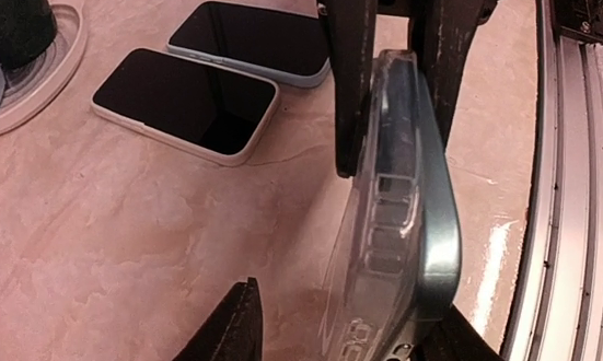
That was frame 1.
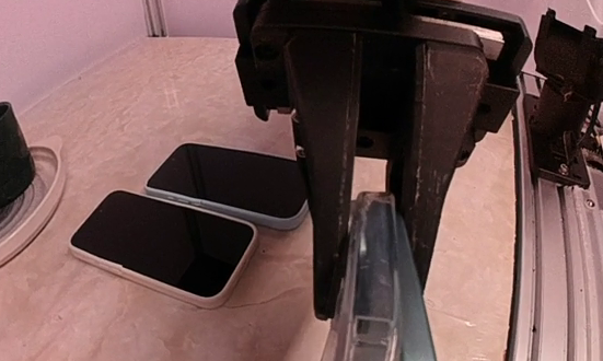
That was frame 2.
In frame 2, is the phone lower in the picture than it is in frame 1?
yes
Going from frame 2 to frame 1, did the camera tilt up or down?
down
